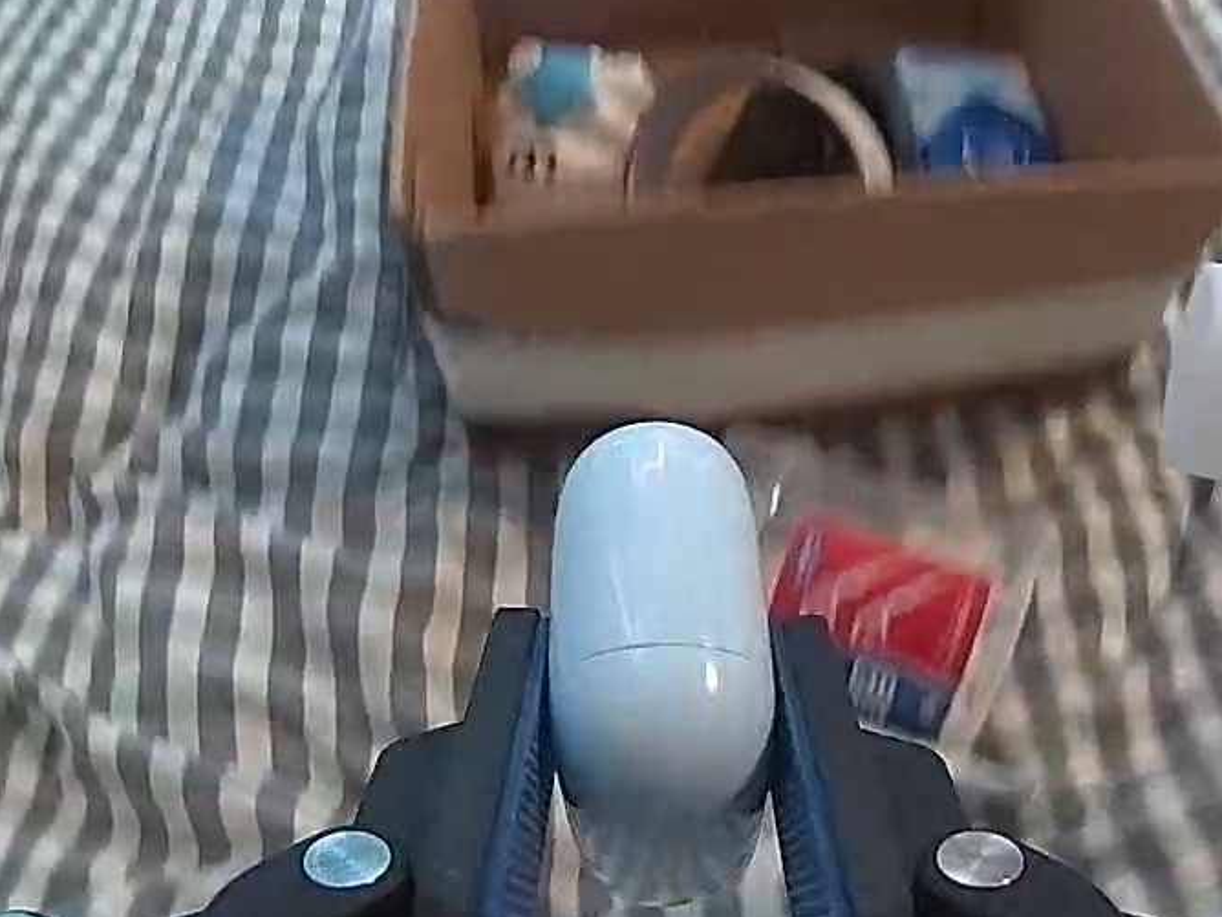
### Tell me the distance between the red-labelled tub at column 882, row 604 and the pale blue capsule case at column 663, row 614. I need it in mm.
167 mm

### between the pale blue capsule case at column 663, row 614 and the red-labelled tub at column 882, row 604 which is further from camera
the red-labelled tub

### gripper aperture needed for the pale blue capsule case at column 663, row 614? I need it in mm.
20 mm

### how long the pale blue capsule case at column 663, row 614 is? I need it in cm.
5 cm

